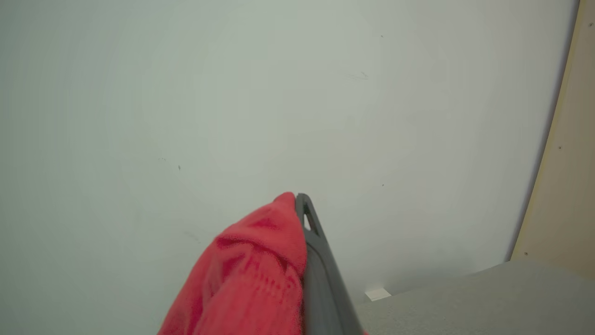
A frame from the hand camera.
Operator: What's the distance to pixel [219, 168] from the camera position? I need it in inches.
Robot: roughly 19.8 inches
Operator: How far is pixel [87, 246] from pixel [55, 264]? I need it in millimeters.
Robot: roughly 78 millimeters
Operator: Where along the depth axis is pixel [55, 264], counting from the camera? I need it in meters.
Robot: roughly 0.454 meters
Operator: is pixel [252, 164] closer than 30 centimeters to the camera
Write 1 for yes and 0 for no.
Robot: 0
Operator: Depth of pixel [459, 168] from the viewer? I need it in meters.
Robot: roughly 0.698 meters
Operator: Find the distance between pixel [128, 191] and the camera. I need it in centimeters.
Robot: roughly 46.3 centimeters
